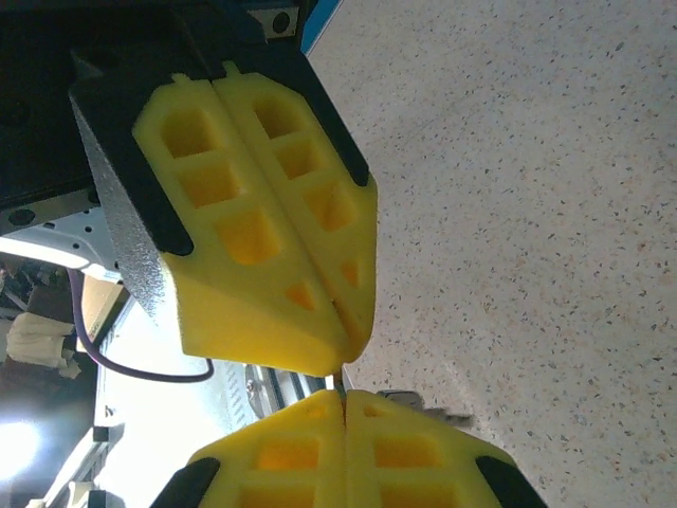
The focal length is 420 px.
the spot at pixel (444, 142) observed depth: 34.0 centimetres
estimated depth of the spot at pixel (530, 162): 27.6 centimetres
farther from viewpoint the spot at pixel (592, 193) vs the spot at pixel (271, 378): the spot at pixel (271, 378)
the spot at pixel (310, 210) distance from lens: 8.5 centimetres
depth at the spot at pixel (135, 50): 8.6 centimetres
the spot at pixel (135, 50)–the spot at pixel (271, 378) distance: 38.0 centimetres
